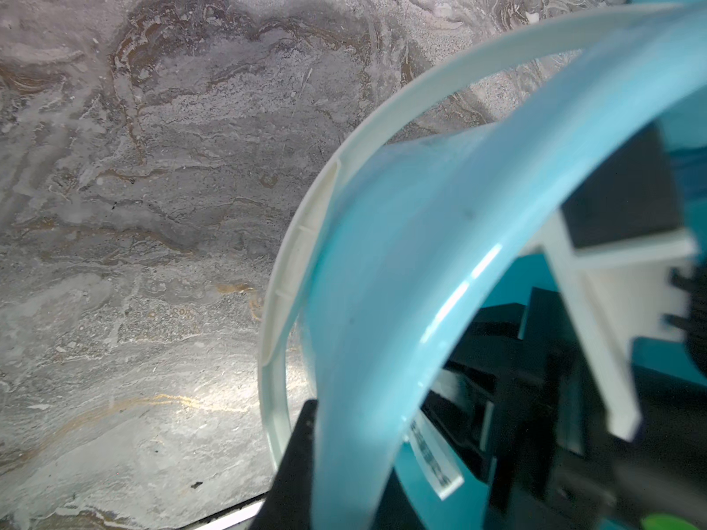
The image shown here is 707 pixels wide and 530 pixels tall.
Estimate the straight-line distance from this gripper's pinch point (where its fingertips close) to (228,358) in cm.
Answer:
16.5

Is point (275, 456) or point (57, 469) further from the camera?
point (57, 469)

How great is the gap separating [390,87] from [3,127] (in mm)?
289

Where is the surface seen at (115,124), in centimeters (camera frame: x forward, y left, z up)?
(20.0, 16.9, 9.3)

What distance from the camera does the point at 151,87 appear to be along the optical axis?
0.206 m

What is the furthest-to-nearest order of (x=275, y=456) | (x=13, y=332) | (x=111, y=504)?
(x=111, y=504), (x=13, y=332), (x=275, y=456)

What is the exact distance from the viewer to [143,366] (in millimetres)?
211

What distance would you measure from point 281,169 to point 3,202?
0.593 ft

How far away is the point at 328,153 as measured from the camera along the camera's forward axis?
257 millimetres

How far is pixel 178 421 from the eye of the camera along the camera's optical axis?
21.9 cm

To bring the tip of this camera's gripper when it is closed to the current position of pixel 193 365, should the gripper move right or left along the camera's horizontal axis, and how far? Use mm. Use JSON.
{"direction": "left", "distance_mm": 118}

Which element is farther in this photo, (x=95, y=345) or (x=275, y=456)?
(x=95, y=345)

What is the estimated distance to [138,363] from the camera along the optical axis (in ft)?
0.689

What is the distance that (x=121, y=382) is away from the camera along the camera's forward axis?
20.7 centimetres

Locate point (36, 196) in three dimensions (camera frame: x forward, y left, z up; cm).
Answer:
(18.6, 21.0, 4.2)

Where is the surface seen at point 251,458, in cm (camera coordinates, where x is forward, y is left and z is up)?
(23.7, 8.2, -14.4)

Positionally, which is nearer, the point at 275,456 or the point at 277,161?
the point at 275,456

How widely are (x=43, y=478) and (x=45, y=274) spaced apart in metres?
0.128

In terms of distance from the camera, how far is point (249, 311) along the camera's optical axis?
235 mm

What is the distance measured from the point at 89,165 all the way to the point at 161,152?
4.6 centimetres

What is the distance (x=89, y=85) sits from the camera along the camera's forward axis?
19.3 centimetres

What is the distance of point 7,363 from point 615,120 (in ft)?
1.027

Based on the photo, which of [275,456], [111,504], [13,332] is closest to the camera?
[275,456]

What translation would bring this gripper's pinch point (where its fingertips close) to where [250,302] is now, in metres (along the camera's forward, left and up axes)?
(0.138, 0.079, 0.020)

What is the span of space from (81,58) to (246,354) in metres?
0.227

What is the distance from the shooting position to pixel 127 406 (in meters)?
0.208

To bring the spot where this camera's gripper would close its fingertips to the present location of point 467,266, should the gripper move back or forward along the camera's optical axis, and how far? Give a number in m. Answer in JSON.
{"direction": "back", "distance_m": 0.043}
